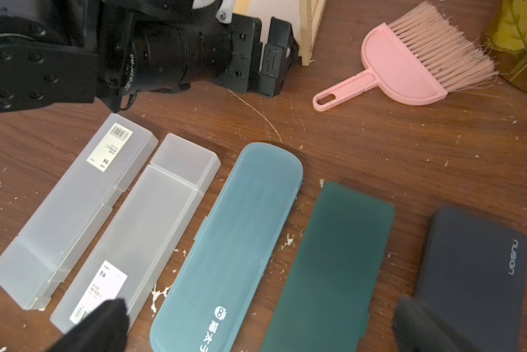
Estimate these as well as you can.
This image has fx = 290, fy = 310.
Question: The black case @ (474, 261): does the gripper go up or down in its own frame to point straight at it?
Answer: down

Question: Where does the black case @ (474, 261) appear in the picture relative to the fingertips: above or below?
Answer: above

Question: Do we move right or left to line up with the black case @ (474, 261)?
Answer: right

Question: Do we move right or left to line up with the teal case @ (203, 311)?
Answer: left

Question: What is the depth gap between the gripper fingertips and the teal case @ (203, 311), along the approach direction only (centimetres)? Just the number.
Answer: 11.7

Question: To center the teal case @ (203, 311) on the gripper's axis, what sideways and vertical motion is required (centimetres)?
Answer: left: 4.5 / down: 15.6

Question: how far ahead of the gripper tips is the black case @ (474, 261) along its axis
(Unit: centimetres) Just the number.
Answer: 11.6

